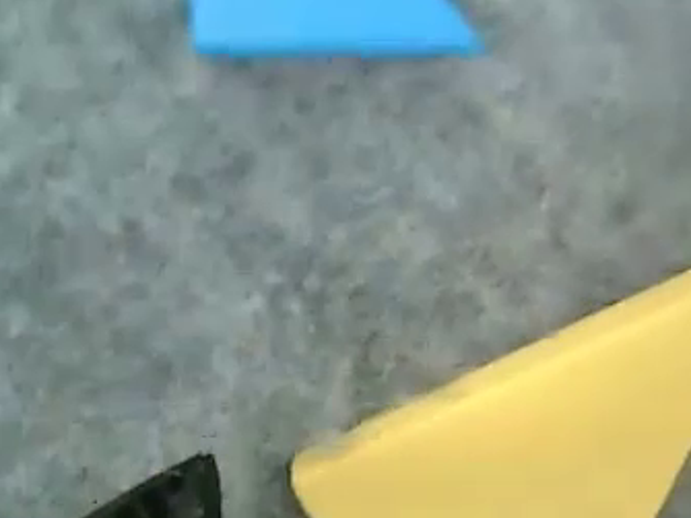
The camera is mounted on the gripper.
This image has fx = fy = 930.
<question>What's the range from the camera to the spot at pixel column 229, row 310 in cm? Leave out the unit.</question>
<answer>13.7</answer>
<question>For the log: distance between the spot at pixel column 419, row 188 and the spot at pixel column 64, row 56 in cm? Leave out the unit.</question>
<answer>5.2</answer>
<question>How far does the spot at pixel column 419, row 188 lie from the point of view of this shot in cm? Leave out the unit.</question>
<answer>13.4</answer>
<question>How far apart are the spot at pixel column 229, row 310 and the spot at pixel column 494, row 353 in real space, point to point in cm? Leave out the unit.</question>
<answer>4.0</answer>
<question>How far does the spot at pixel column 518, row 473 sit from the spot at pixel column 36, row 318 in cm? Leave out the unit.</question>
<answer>7.4</answer>
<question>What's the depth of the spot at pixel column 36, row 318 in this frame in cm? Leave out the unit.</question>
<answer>13.4</answer>
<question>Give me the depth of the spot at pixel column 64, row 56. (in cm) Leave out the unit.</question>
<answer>12.4</answer>
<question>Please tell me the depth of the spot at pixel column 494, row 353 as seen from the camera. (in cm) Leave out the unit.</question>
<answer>14.1</answer>
